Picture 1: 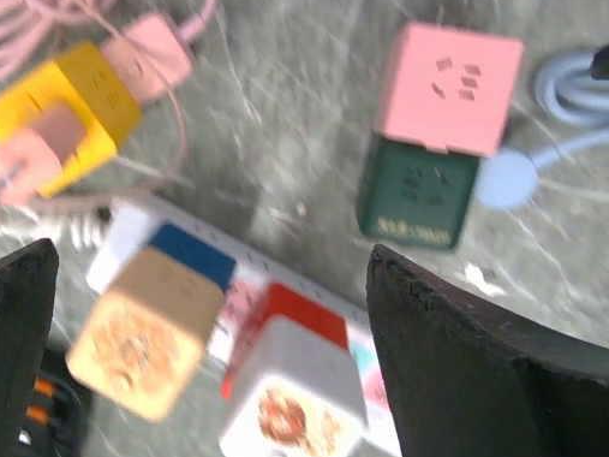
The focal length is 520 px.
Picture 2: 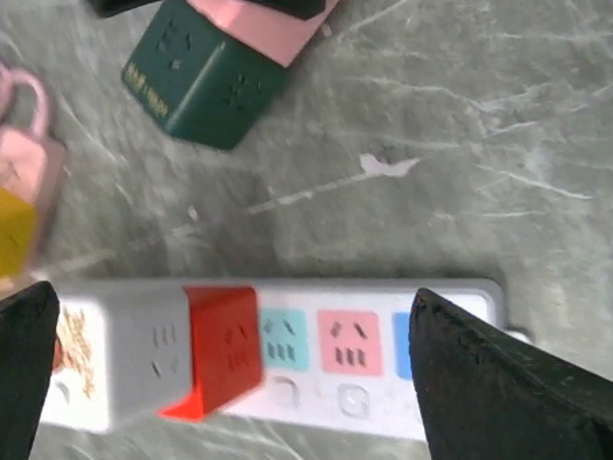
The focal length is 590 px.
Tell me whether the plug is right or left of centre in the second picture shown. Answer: left
